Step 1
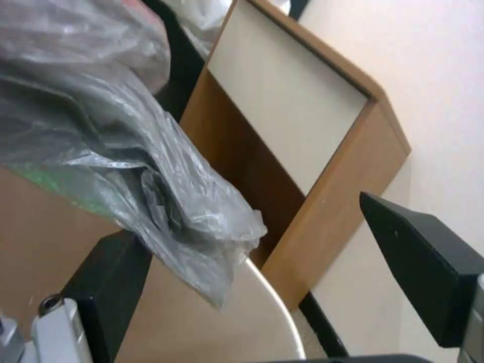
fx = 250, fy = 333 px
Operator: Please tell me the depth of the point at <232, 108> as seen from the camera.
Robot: 0.726m
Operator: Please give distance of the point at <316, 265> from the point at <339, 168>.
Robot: 0.283m
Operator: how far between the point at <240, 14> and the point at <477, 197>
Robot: 0.590m
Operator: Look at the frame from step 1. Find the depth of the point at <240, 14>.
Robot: 0.547m
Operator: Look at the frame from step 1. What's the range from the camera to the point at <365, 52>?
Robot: 0.689m
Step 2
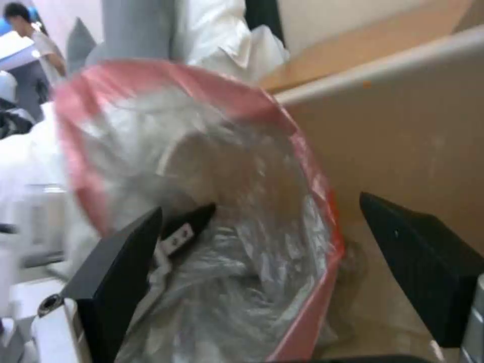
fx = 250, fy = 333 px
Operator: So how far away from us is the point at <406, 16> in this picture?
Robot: 0.487m
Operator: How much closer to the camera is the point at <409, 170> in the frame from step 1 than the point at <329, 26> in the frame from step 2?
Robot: 0.108m
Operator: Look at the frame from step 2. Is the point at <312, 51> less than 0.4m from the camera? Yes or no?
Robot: No
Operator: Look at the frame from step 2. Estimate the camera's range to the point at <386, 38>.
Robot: 0.409m
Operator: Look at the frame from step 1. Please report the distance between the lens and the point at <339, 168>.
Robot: 0.394m
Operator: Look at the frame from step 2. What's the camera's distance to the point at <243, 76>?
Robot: 0.679m
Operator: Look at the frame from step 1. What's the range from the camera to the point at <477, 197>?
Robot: 0.510m
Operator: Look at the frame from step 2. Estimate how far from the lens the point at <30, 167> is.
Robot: 0.386m
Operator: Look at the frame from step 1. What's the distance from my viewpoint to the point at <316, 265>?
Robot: 0.615m
